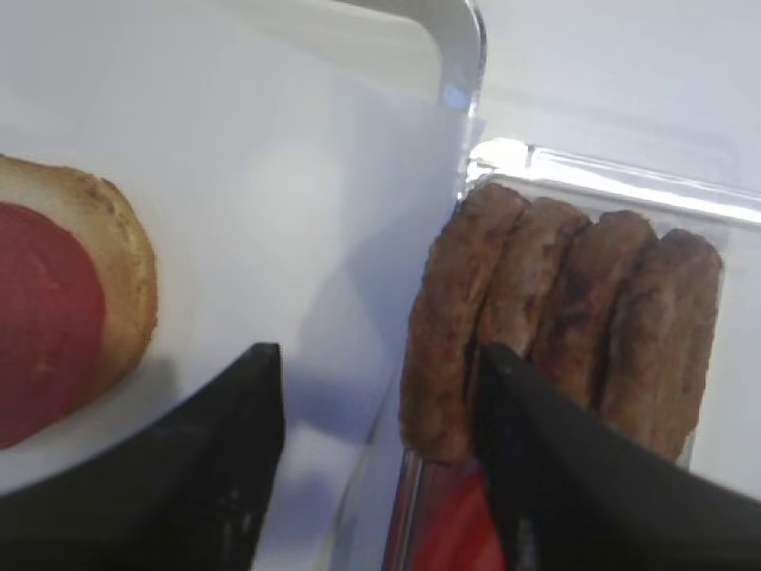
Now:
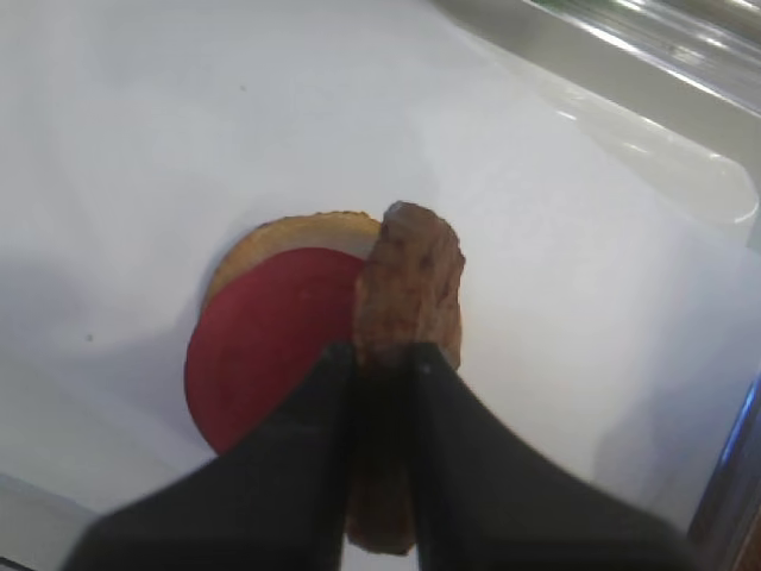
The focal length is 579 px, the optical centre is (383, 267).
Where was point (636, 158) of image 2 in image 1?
[302, 34]
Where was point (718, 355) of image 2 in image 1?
[433, 215]
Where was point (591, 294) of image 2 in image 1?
[290, 184]
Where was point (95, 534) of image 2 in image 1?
on the gripper
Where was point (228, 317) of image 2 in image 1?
out of view
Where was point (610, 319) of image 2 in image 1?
[316, 205]
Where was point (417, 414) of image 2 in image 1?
on the gripper
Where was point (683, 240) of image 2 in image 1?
[371, 109]
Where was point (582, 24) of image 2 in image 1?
out of view
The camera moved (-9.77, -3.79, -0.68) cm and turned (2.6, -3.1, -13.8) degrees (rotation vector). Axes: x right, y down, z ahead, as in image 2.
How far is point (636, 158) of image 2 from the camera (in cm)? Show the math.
Match in image 1: (302, 34)
Lens distortion: small
Corrected for the turn = (302, 34) rotated by (-2.6, 3.1, 13.8) degrees = (388, 56)
Disparity in x = 388 - 636 = -248 px
Pixels from centre = 388 - 383 = 5 px
Depth = (focal length * move right - pixels from centre * move ahead) / disparity = (579 * (-9.77) - 5 * (-0.68)) / (-248) = (-5656.83 - (-3.4)) / (-248) = -5653.43 / (-248) = 22.8 cm
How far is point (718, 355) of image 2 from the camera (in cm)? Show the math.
Match in image 1: (433, 215)
Lens distortion: small
Corrected for the turn = (433, 215) rotated by (-2.6, 3.1, 13.8) degrees = (472, 258)
Disparity in x = 472 - 718 = -246 px
Pixels from centre = 472 - 383 = 89 px
Depth = (focal length * move right - pixels from centre * move ahead) / disparity = (579 * (-9.77) - 89 * (-0.68)) / (-246) = (-5656.83 - (-60.52)) / (-246) = -5596.31 / (-246) = 22.7 cm
